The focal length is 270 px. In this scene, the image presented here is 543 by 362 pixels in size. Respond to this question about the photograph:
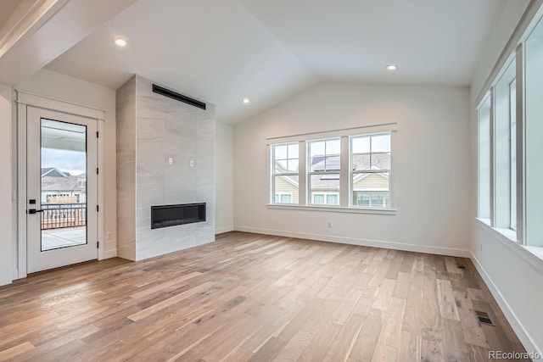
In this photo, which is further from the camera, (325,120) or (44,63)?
(325,120)

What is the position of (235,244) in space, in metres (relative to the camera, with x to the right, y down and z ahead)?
(-0.73, 1.28, 5.52)

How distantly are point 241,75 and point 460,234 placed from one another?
4.69 metres

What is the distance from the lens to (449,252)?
464cm

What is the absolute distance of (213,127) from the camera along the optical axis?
5.77 meters

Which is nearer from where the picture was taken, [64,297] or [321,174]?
[64,297]

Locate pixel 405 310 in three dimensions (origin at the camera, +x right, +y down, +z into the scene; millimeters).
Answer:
(1285, 1240, 2613)

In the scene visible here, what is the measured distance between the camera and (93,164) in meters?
4.39

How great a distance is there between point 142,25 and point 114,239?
3.34 meters

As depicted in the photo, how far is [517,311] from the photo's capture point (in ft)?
7.23

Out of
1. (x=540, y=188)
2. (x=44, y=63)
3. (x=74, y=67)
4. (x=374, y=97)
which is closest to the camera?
(x=540, y=188)

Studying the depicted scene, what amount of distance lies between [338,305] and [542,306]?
1516 millimetres

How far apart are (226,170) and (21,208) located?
414 cm

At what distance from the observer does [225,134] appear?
7.03m

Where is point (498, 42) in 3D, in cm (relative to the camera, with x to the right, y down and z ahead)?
(220, -134, 266)

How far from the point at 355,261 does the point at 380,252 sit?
0.88 m

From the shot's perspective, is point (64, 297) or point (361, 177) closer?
point (64, 297)

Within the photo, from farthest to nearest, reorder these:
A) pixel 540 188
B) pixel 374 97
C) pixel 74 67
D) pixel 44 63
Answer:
1. pixel 374 97
2. pixel 74 67
3. pixel 44 63
4. pixel 540 188

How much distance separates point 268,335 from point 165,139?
3.74 m

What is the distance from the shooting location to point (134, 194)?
4.32 m

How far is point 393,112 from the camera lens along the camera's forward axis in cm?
515

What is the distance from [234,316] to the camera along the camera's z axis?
2.49m

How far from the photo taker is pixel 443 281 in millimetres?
3416
